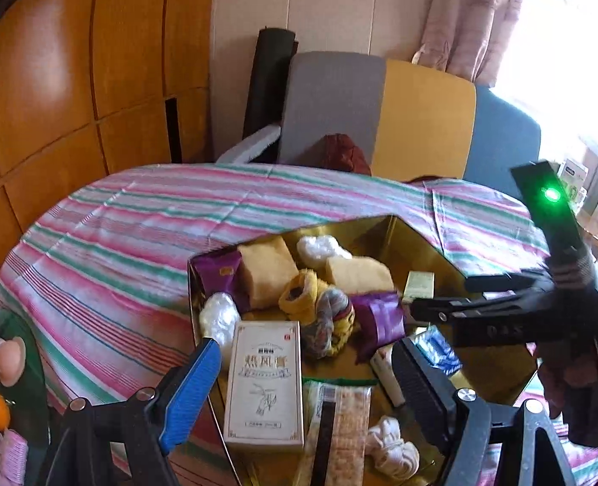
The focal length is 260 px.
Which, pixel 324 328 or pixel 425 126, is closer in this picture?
pixel 324 328

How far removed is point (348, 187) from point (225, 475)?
0.508m

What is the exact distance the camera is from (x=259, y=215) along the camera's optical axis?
1.407ft

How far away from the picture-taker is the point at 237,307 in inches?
9.99

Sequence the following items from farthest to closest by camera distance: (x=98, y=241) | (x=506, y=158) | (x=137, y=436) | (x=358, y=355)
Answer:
1. (x=506, y=158)
2. (x=98, y=241)
3. (x=358, y=355)
4. (x=137, y=436)

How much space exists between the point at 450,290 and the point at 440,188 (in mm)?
371

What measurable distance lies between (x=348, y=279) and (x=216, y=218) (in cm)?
26.2

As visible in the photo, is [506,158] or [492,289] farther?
[506,158]

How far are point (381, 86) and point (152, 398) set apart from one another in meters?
1.084

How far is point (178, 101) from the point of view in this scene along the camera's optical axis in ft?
3.177

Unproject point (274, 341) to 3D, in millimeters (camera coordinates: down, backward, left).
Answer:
(73, -185, 19)

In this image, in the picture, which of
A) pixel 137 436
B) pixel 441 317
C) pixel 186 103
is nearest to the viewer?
pixel 137 436

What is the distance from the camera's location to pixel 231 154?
2.376 ft

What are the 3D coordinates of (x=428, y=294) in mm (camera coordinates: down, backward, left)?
(48, -229, -126)

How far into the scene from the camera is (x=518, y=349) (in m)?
0.179

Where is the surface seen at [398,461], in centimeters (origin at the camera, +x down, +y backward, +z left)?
(15.1, -12.6, -7.0)

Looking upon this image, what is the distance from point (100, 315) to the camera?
0.822 feet

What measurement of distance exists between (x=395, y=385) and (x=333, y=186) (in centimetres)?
41.1

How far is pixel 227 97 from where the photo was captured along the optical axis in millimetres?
1224

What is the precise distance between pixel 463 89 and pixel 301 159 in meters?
0.750

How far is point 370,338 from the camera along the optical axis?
0.218m

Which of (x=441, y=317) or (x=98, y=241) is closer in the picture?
(x=441, y=317)

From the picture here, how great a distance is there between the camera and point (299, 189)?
50.6cm
